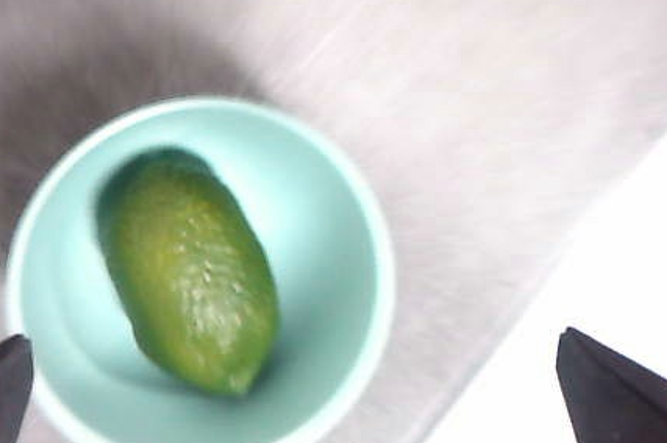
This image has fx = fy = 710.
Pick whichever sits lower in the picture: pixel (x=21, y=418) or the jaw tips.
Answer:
Pixel (x=21, y=418).
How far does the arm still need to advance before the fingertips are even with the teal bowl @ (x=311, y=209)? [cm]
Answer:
13.4 cm.
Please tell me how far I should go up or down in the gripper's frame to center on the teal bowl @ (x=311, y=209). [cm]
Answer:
Down by 3.0 cm.
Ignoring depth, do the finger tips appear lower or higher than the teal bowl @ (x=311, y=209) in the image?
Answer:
Lower.
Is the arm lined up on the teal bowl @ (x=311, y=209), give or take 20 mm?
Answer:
No.
